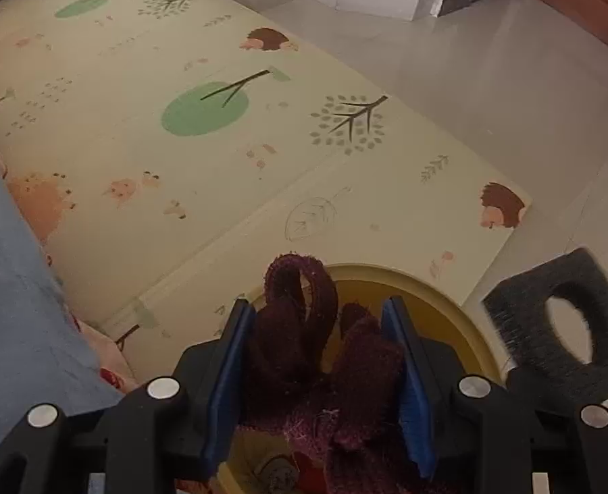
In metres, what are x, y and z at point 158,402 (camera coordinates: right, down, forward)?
(-0.029, 0.032, 0.076)

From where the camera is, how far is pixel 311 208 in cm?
76.9

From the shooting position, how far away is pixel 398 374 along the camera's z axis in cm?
9.7

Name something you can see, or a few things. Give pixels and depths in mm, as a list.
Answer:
- foam block (533, 331): 139 mm
- maroon knitted cloth (310, 364): 112 mm
- yellow bin (445, 304): 403 mm
- patterned play mat (182, 108): 864 mm

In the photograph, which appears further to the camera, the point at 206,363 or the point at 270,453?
the point at 270,453

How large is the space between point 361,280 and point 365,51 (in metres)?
0.906

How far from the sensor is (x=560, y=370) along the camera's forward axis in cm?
13.0

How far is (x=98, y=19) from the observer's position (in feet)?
3.396

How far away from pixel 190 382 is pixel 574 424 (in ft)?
0.265

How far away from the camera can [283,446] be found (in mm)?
528

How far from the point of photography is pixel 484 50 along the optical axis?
1.226 metres

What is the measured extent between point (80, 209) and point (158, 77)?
1.351ft

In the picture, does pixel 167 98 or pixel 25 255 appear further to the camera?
pixel 167 98

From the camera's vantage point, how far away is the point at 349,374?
0.324 ft

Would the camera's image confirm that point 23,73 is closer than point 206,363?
No

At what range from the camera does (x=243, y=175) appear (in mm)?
788

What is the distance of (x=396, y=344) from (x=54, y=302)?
333mm

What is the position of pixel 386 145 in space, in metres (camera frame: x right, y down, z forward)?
(0.181, -0.222, 0.884)
